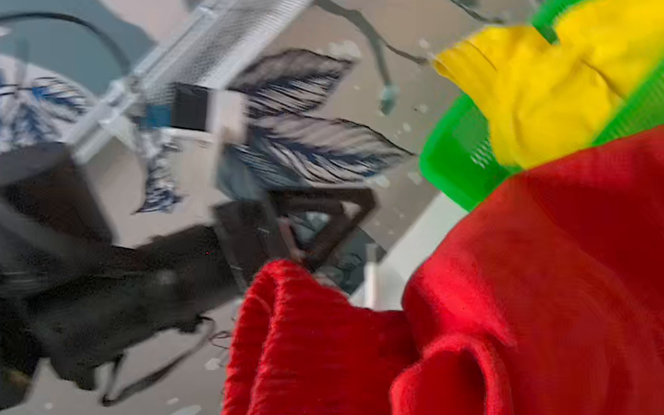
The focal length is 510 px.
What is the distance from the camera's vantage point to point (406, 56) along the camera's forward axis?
0.75 meters

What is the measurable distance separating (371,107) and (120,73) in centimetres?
30.0

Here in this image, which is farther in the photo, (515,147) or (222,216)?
(515,147)

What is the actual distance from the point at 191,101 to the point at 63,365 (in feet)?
0.55

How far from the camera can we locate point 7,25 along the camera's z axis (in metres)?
0.64

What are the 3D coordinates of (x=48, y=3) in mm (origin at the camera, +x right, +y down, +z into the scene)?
(-277, -199, 638)

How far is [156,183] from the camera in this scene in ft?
2.35

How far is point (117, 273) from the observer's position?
357 mm

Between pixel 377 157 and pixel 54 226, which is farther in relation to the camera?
pixel 377 157

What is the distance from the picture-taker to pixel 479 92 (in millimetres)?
642

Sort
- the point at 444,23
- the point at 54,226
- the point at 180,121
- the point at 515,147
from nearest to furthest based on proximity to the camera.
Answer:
the point at 54,226 < the point at 180,121 < the point at 515,147 < the point at 444,23

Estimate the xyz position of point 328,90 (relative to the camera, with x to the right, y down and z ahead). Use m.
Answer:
(0.004, -0.152, 0.736)

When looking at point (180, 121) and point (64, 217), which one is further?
point (180, 121)

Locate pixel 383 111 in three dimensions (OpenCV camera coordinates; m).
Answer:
(0.083, -0.133, 0.763)

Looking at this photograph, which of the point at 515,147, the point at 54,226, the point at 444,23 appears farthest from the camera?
the point at 444,23

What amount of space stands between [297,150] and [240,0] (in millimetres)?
198

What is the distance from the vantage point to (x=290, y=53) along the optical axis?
70.9cm

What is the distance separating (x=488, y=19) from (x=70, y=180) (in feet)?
2.06

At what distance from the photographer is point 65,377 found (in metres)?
0.36

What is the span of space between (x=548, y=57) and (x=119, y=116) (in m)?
0.47

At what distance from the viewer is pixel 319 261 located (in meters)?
0.34

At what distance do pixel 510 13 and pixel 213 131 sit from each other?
1.887 feet

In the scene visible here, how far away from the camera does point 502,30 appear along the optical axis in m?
0.62
